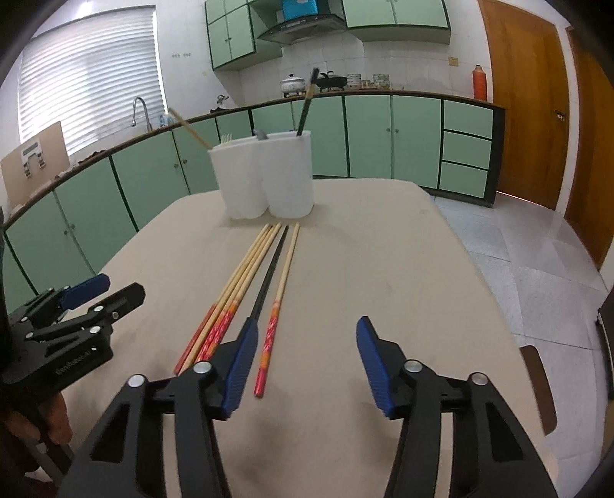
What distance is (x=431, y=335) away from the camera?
162 millimetres

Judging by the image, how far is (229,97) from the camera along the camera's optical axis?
6.690 ft

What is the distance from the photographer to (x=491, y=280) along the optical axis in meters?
0.83

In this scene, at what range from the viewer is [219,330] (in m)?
0.19

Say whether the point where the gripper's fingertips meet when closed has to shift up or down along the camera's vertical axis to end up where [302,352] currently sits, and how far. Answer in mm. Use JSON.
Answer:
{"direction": "down", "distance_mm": 33}

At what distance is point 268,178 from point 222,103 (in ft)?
8.23

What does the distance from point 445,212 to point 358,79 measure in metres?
1.20

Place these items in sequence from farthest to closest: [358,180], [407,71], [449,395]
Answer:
[407,71] → [358,180] → [449,395]

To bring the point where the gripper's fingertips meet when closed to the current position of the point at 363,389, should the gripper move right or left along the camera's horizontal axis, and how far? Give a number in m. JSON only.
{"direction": "right", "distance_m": 0.037}

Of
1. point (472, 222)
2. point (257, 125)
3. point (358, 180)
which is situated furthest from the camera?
point (257, 125)

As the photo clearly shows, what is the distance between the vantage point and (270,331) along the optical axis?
0.606 ft

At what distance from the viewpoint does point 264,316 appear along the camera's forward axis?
20.2 centimetres

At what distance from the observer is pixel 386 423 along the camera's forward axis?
4.56 inches

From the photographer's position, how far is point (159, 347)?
0.589 ft

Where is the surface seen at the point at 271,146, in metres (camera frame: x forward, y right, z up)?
(0.281, -0.047, 0.149)

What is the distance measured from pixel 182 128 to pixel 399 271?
1783 mm

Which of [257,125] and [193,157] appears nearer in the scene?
[193,157]

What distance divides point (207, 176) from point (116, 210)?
0.79 meters

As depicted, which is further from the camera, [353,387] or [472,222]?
[472,222]

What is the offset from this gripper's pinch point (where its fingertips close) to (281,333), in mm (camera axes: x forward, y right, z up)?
(56, -22, -23)

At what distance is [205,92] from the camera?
1.87m

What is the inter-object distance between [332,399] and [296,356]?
0.04 metres

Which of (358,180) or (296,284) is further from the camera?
(358,180)

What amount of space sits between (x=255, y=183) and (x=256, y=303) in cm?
19.9

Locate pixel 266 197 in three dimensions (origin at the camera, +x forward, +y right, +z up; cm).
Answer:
(35.3, -6.4, 9.9)

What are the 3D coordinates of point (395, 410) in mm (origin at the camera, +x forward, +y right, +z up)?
(61, 29, -48)

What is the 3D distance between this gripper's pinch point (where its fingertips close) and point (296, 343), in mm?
56
